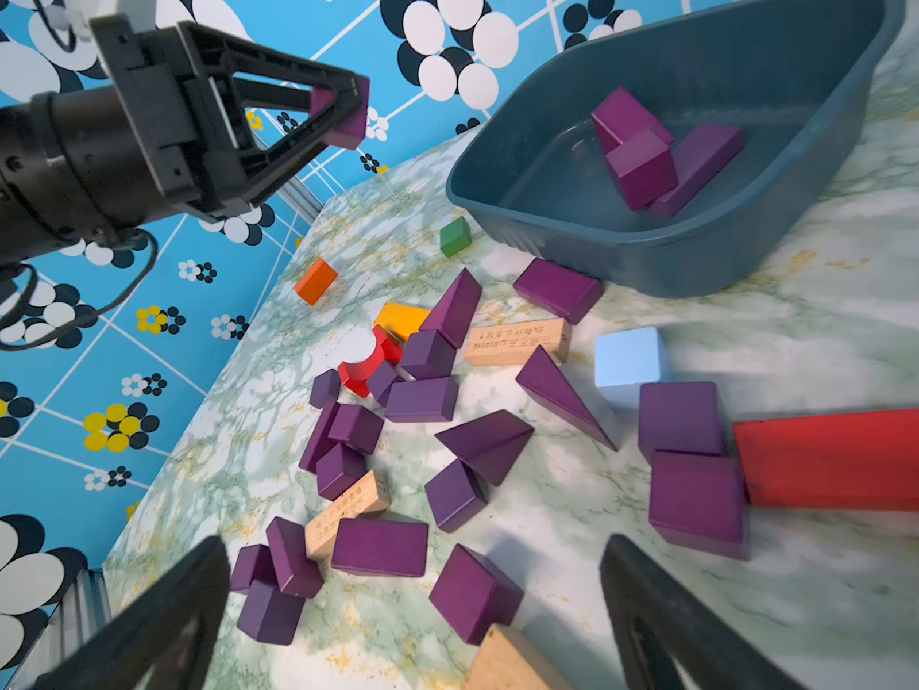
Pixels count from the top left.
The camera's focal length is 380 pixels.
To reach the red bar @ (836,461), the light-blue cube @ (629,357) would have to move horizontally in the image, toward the right.
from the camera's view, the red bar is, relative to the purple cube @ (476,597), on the right.
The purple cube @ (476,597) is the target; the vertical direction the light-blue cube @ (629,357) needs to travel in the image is down.
